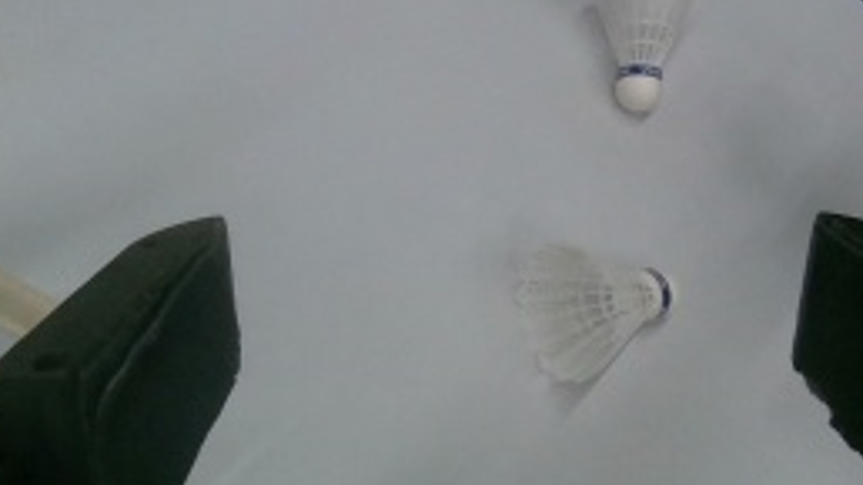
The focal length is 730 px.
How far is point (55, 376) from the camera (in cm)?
6.1
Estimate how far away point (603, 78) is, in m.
0.435
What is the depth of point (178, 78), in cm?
35.9
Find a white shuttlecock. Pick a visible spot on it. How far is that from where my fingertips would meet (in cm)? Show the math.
Where the fingertips would meet: pixel (507, 259), depth ~ 11.4 cm
White shuttlecock: pixel (590, 299), depth ~ 37.0 cm
Forward = object depth - fingertip depth = 37.0 - 11.4 = 25.6 cm
Right of the fingertips ~ 6.4 cm
Down from the fingertips ~ 3.7 cm
Distance = sqrt(forward**2 + right**2 + down**2) = sqrt(25.6**2 + 6.4**2 + 3.7**2) = 26.6 cm
